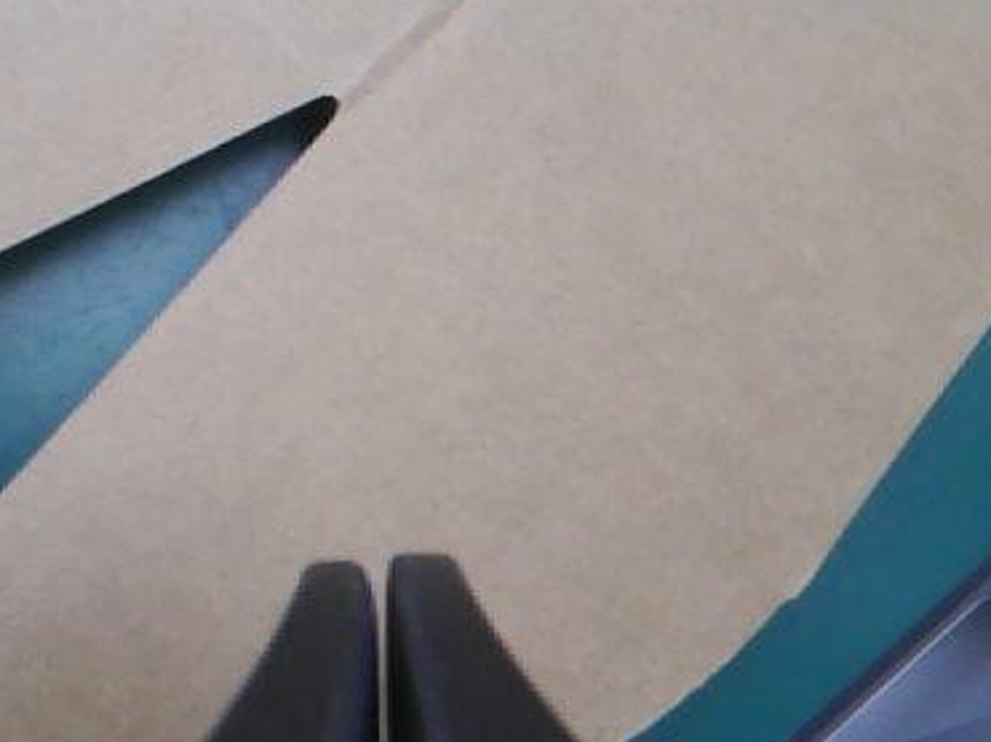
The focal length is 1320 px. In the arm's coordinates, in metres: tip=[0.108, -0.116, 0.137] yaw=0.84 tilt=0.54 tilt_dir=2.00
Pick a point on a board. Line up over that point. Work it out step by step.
Board: pixel (594, 270)
Where the gripper would land: (265, 597)
Offset right in the picture: about 0.053 m
Offset up in the picture: about 0.047 m
Picture right, in the arm's axes = (cos(yaw), sin(yaw)) = (cos(0.84), sin(0.84)) = (0.667, 0.745)
Picture up, in the arm's axes = (-sin(yaw), cos(yaw)) = (-0.745, 0.667)
Move = offset right * picture right + offset up * picture up = 0.053 * (0.667, 0.745) + 0.047 * (-0.745, 0.667) = (0.000, 0.071) m
New position = tip + move = (0.108, -0.116) + (0.000, 0.071) = (0.108, -0.045) m
Length of the move = sqrt(0.000^2 + 0.071^2) = 0.071 m
Lined up to begin with (within 0.02 m)? 0.071 >= 0.02, so no
